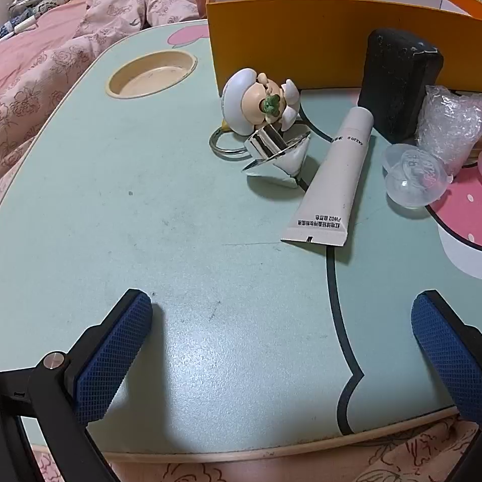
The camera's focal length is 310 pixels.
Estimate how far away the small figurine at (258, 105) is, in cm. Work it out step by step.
Actual size ~ 4.1 cm
Opposite edges: (221, 95), (297, 116)
Size in the image = sqrt((297 - 221)**2 + (116 - 95)**2) = 79 px
Distance = focal length * actual size / size in the image = 310 * 4.1 / 79 = 16.1 cm
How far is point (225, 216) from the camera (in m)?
0.139
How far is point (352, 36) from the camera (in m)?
0.173
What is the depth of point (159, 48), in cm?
25.0
